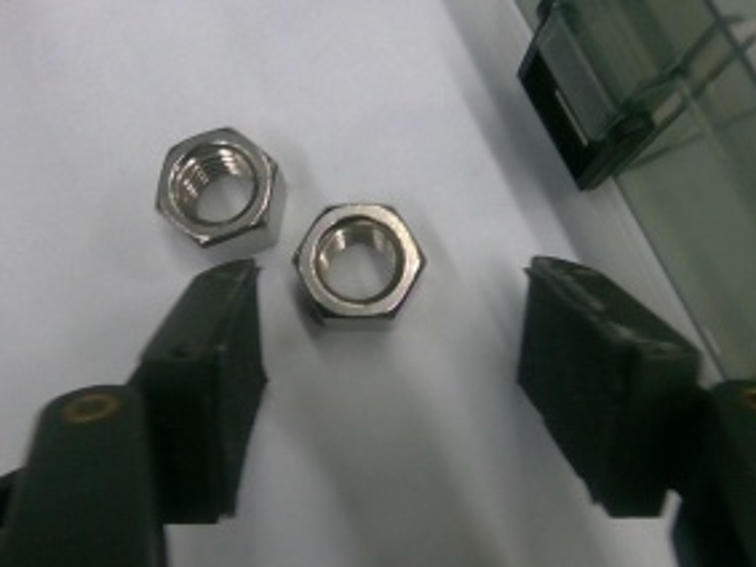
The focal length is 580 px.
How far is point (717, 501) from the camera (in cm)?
6.3
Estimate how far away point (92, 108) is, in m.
0.119
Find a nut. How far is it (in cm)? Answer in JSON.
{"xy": [361, 223], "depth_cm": 10.2}
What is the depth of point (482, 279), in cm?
11.0
